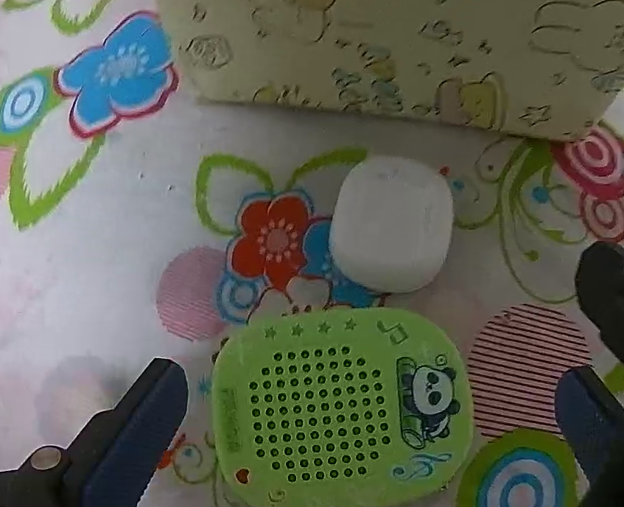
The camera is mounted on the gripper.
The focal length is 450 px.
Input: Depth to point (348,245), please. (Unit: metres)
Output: Estimated at 0.163m.
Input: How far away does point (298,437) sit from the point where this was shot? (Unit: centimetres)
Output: Looks like 14.8cm.
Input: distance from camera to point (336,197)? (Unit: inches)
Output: Close to 7.4in.
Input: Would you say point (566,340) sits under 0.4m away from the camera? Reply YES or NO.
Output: YES
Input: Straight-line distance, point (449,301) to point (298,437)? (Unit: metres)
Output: 0.078m
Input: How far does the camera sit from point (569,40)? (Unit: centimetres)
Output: It's 13.6cm away.
